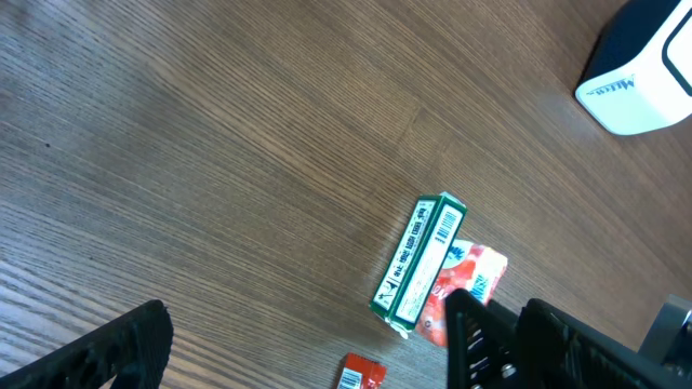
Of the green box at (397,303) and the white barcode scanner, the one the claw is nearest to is the green box.
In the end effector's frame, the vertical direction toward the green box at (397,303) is down.
